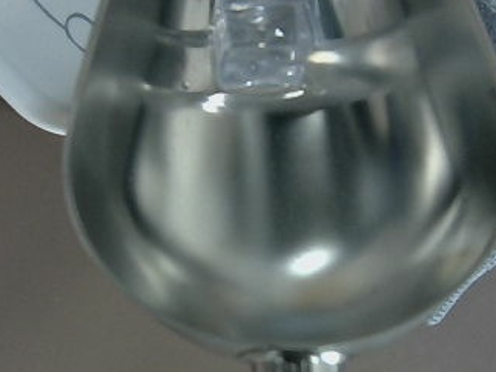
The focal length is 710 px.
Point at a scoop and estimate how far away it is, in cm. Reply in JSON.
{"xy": [292, 222], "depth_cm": 13.5}
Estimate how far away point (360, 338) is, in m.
0.132
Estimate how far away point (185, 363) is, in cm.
33.3
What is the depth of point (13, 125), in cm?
30.6
